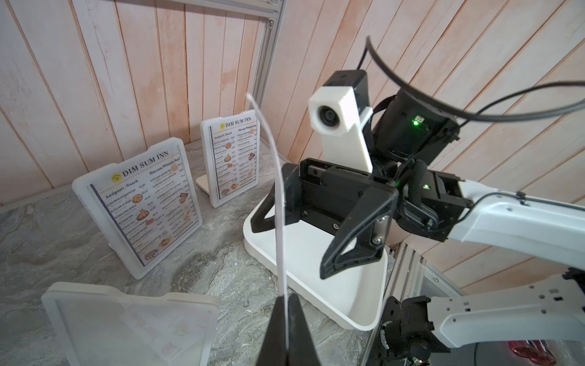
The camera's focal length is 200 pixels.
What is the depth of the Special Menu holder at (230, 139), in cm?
50.5
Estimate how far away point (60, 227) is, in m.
0.41
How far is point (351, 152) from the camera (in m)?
0.18
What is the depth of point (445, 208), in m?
0.23
